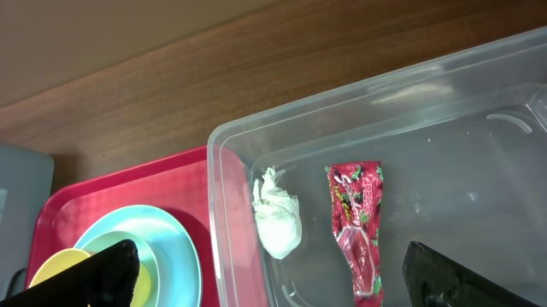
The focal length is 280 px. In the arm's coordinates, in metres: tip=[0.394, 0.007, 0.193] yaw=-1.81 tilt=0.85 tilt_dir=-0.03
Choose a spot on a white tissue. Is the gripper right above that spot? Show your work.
White tissue: pixel (274, 204)
Spot straight below the gripper: (317, 263)
Gap right in the picture ~ -0.037 m
Gap up in the picture ~ 0.055 m
Picture right, in the arm's axes = (cos(yaw), sin(yaw)) = (cos(-1.81), sin(-1.81)) = (-0.237, -0.972)
Picture up, in the arm's axes = (-sin(yaw), cos(yaw)) = (0.972, -0.237)
Move = gap right * picture right + gap up * picture up = -0.037 * (-0.237, -0.972) + 0.055 * (0.972, -0.237) = (0.062, 0.023) m
Target = tip + move = (0.394, 0.007) + (0.062, 0.023) = (0.456, 0.030) m
Distance to move = sqrt(0.062**2 + 0.023**2) = 0.066 m
Lined up (within 0.02 m)? 0.066 >= 0.02, so no
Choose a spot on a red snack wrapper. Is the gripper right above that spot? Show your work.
Red snack wrapper: pixel (355, 178)
Spot straight below the gripper: (317, 263)
Gap right in the picture ~ 0.044 m
Gap up in the picture ~ 0.081 m
Picture right, in the arm's axes = (cos(yaw), sin(yaw)) = (cos(-1.81), sin(-1.81)) = (-0.237, -0.972)
Picture up, in the arm's axes = (-sin(yaw), cos(yaw)) = (0.972, -0.237)
Move = gap right * picture right + gap up * picture up = 0.044 * (-0.237, -0.972) + 0.081 * (0.972, -0.237) = (0.068, -0.062) m
Target = tip + move = (0.394, 0.007) + (0.068, -0.062) = (0.462, -0.055) m
Distance to move = sqrt(0.068**2 + (-0.062)**2) = 0.092 m
Lined up (within 0.02 m)? 0.092 >= 0.02, so no
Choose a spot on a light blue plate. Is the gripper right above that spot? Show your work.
Light blue plate: pixel (141, 220)
Spot straight below the gripper: (317, 263)
Gap right in the picture ~ -0.209 m
Gap up in the picture ~ 0.048 m
Picture right, in the arm's axes = (cos(yaw), sin(yaw)) = (cos(-1.81), sin(-1.81)) = (-0.237, -0.972)
Picture up, in the arm's axes = (-sin(yaw), cos(yaw)) = (0.972, -0.237)
Move = gap right * picture right + gap up * picture up = -0.209 * (-0.237, -0.972) + 0.048 * (0.972, -0.237) = (0.096, 0.192) m
Target = tip + move = (0.394, 0.007) + (0.096, 0.192) = (0.490, 0.199) m
Distance to move = sqrt(0.096**2 + 0.192**2) = 0.215 m
Lined up (within 0.02 m)? 0.215 >= 0.02, so no
